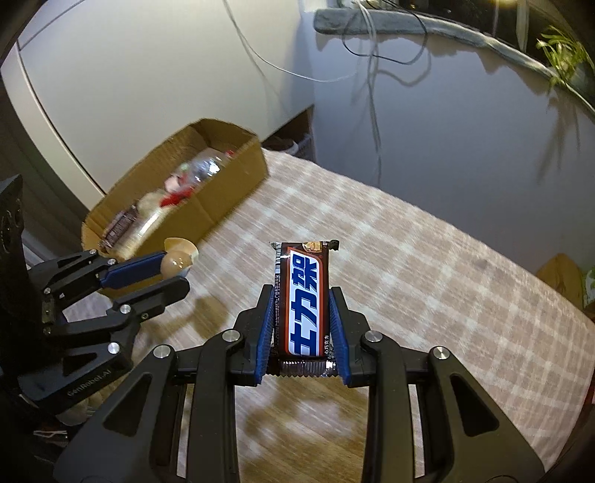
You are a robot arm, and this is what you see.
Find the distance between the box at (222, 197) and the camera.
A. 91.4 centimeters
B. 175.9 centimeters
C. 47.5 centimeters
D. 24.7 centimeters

D

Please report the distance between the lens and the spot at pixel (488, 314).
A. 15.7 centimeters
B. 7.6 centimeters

A

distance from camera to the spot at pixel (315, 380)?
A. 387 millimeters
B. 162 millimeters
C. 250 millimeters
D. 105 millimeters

B

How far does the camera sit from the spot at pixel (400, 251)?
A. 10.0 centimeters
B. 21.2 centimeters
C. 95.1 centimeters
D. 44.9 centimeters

B

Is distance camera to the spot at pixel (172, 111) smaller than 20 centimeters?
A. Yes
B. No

B

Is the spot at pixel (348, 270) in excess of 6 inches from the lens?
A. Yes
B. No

A

